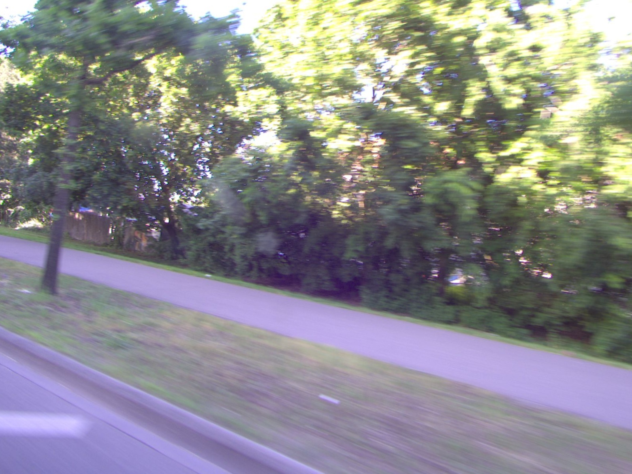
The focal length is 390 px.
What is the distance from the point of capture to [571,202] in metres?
9.21

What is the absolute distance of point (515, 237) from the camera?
32.6 feet

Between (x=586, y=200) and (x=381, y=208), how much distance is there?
200 inches

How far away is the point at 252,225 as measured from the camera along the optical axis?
1218cm

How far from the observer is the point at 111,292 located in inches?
291

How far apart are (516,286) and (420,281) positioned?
9.23 ft

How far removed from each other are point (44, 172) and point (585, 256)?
19.1 meters

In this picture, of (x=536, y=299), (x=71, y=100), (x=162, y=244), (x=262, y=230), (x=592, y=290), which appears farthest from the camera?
(x=162, y=244)

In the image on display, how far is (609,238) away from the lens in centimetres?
832

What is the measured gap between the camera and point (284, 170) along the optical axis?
10.5 meters

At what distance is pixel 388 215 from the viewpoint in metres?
8.78

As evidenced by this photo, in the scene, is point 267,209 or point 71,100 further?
point 267,209

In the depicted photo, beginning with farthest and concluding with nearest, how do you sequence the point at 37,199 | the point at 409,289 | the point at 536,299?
the point at 37,199
the point at 409,289
the point at 536,299

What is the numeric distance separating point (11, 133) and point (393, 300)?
13854 mm

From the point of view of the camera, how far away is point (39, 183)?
15022mm

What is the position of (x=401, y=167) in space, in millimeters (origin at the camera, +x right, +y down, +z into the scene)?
(2051, -1585, 9374)

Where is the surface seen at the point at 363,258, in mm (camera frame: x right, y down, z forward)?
(1516, 657, 12458)

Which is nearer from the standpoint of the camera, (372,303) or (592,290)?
(592,290)

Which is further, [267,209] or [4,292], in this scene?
[267,209]

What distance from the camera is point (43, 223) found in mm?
29637

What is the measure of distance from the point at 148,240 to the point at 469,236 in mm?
19166

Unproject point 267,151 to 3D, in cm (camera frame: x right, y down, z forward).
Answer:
(-144, -243, 1155)

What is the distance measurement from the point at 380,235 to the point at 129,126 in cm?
1053
